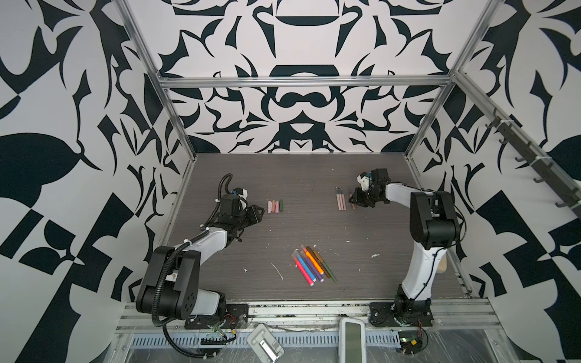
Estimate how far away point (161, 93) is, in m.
0.97
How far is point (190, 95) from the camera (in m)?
1.01
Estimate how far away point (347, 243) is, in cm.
92.0
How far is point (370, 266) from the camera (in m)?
0.86
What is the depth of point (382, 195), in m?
0.80
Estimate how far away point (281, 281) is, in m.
0.83
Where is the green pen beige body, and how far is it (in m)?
(338, 196), 1.046 m
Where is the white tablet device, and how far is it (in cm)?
(352, 331), 68.8 cm
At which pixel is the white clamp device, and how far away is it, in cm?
(261, 336), 70.0 cm
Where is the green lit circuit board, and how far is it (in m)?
(410, 343), 0.711 m
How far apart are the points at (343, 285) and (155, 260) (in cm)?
62.3
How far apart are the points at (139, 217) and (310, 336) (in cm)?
73.3
